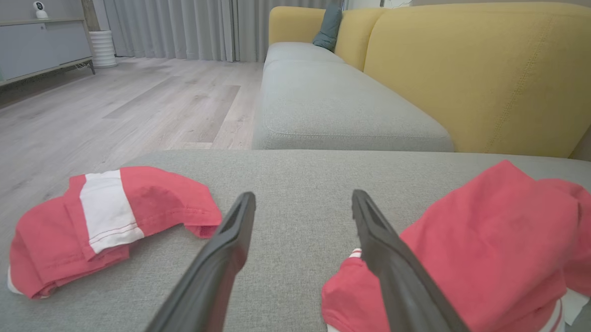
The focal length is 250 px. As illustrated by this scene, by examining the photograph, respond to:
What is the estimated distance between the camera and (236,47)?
3.472 meters

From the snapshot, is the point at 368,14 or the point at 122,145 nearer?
the point at 122,145

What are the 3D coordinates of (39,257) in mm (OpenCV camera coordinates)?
(-220, 78, 201)

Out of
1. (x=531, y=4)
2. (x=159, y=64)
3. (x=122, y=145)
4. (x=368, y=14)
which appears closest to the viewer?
(x=531, y=4)

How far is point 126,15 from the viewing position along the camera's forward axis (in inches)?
125.20

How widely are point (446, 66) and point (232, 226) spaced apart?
0.932 meters

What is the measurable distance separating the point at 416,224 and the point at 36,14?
3.346 m

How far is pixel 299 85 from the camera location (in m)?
0.910

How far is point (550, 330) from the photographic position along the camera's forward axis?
17.5 centimetres

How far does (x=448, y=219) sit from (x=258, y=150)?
0.328 metres

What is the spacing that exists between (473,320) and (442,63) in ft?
2.860

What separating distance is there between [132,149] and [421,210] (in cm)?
130.7

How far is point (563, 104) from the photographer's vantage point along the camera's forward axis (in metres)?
0.550

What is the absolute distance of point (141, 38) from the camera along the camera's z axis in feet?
10.907

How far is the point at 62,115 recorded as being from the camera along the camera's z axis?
1518 mm

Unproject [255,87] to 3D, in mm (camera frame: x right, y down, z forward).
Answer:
(-371, -726, 2325)

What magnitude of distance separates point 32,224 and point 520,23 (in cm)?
93.6

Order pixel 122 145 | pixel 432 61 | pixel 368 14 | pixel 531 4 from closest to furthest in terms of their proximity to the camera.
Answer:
pixel 531 4 < pixel 432 61 < pixel 122 145 < pixel 368 14

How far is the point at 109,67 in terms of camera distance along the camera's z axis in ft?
9.075

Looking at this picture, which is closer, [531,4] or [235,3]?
[531,4]

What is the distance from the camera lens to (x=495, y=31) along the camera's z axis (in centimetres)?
61.1

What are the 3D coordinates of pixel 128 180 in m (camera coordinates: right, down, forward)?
(-0.185, 0.016, 0.272)
